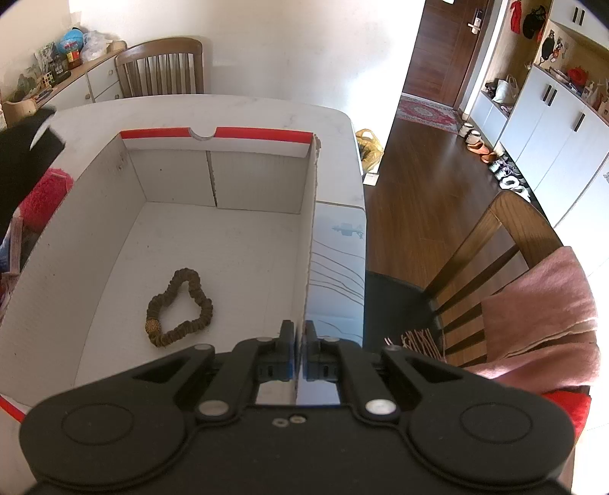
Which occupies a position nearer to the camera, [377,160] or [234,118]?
[234,118]

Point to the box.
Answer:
(310,213)

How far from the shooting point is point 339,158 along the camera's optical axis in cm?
41.3

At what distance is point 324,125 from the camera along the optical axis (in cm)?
46.6

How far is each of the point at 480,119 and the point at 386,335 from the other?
2603 millimetres

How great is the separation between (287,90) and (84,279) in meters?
1.21

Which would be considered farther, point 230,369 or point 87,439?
point 230,369

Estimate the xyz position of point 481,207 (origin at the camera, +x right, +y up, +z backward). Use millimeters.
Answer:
(1167, 360, -1592)

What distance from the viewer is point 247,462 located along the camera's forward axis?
4.3 centimetres

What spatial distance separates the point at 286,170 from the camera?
0.28 metres

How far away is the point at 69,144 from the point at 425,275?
137.3 centimetres

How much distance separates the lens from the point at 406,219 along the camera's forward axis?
1.44 meters

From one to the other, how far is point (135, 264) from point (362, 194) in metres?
0.29

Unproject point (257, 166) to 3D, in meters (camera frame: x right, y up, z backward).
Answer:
(-0.045, 0.098, -0.281)

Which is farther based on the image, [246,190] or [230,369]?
[246,190]

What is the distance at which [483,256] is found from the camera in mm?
1345

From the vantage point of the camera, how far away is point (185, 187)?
0.30 meters

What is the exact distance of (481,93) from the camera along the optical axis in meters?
2.00
